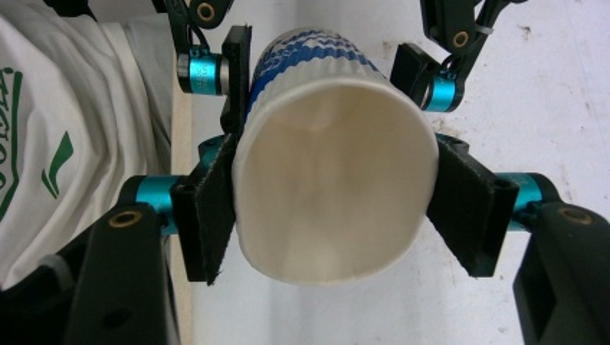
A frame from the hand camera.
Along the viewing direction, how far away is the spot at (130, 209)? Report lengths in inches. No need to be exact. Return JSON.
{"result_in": 3}
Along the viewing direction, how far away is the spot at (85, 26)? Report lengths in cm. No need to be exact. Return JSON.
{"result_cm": 30}
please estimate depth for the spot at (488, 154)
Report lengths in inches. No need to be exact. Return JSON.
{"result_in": 9}
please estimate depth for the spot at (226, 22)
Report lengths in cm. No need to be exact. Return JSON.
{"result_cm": 22}
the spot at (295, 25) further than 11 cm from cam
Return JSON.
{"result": true}
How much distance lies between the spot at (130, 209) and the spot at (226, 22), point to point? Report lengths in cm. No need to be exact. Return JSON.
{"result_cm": 19}
